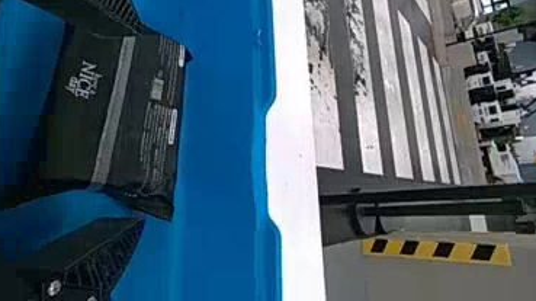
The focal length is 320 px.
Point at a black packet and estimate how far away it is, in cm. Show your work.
Pixel: (112, 122)
Opposite edges: (46, 106), (179, 129)
Size in pixels = sqrt((179 - 46)**2 + (129 - 106)**2) = 135 px
True size ~ 7.6 cm
Depth = focal length * true size / size in pixels = 320 * 7.6 / 135 = 18.0 cm
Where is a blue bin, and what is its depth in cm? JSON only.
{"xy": [208, 255], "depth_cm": 20.8}
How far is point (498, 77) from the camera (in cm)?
659.1
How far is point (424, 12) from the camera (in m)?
5.572
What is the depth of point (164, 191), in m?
0.200
